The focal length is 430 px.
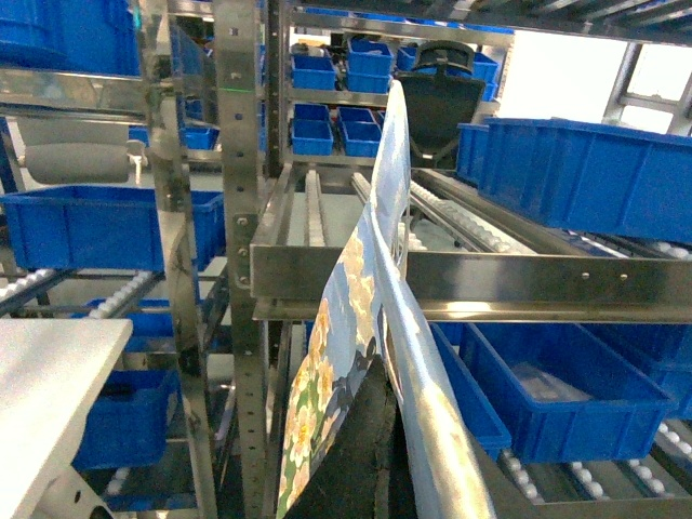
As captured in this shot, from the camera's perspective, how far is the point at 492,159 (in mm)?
1014

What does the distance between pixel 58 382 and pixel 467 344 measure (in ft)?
3.474

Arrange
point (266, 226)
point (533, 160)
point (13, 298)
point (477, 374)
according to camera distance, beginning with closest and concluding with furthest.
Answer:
1. point (266, 226)
2. point (533, 160)
3. point (13, 298)
4. point (477, 374)

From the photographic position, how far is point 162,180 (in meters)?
0.603

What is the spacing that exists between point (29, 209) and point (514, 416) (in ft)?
4.159

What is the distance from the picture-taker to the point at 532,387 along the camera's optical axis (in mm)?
1172

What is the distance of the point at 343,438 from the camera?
7.1cm

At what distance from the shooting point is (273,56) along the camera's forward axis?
46.57 inches

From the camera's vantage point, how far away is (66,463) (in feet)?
1.635

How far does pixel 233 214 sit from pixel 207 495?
62.9 centimetres

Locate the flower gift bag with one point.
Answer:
(361, 357)

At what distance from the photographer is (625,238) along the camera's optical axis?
2.566 ft

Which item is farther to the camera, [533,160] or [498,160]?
[498,160]

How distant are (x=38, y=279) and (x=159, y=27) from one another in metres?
0.832

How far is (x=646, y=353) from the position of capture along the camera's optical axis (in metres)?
1.004

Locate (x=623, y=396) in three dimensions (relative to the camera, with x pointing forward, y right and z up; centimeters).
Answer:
(100.4, 62.9, -29.7)

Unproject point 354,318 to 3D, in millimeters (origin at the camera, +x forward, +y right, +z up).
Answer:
(127, 0, -14)

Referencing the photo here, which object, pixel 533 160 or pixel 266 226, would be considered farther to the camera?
pixel 533 160
